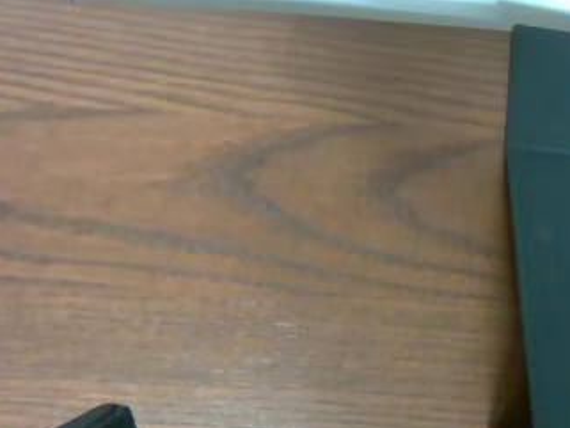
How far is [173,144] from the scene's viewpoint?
0.337 m

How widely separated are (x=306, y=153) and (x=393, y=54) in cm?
7.9

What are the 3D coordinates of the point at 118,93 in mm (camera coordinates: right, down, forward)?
(-90, -67, 345)

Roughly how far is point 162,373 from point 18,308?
8.2 cm

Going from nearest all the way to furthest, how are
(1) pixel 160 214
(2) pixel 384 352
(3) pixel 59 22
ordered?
(2) pixel 384 352 → (1) pixel 160 214 → (3) pixel 59 22

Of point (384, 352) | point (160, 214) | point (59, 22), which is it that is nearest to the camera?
point (384, 352)

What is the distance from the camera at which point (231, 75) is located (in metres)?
0.342

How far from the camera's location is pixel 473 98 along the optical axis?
328 mm

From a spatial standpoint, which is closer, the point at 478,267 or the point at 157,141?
the point at 478,267

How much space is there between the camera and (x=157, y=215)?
330mm

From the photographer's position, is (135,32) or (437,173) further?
(135,32)

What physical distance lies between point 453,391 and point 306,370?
80mm

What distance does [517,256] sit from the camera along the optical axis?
10.79 inches

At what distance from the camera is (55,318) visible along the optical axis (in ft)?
1.066

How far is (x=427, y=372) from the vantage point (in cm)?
30.2

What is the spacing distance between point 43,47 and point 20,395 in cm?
18.8

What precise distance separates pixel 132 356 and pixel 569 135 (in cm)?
27.1

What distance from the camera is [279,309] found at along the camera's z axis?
315 millimetres

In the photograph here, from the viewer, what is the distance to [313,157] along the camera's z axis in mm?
329

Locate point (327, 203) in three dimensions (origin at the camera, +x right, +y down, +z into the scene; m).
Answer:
(0.025, -0.006, 0.324)

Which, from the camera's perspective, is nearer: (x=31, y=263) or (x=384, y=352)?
(x=384, y=352)

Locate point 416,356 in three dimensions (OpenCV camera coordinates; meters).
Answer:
(0.071, 0.077, 0.304)

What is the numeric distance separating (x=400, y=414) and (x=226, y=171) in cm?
16.3
